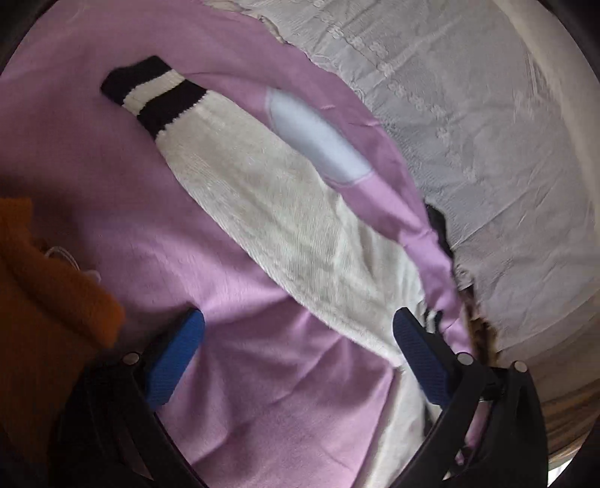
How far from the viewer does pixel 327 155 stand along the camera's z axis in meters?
0.223

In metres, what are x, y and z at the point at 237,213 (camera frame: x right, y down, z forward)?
(-0.034, -0.018, 0.126)

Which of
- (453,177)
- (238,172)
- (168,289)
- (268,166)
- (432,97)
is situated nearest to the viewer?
(168,289)

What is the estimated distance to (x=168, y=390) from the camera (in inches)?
2.49

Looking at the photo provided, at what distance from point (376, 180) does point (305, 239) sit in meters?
0.164

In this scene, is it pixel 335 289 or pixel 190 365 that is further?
pixel 335 289

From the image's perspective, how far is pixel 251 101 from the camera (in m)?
0.170

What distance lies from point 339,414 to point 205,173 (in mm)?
172

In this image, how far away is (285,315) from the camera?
0.410 ft

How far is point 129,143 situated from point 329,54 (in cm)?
55.2

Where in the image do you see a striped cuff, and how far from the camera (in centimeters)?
(150, 94), 10.1 centimeters

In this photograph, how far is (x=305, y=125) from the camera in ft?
0.664

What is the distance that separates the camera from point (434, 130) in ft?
1.458

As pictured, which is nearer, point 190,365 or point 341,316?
point 190,365

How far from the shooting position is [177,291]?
0.293ft

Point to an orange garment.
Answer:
(45, 285)

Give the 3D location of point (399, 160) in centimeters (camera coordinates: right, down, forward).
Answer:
(21.4, -18.3, 43.3)

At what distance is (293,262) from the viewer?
5.62 inches

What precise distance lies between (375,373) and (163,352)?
161 mm
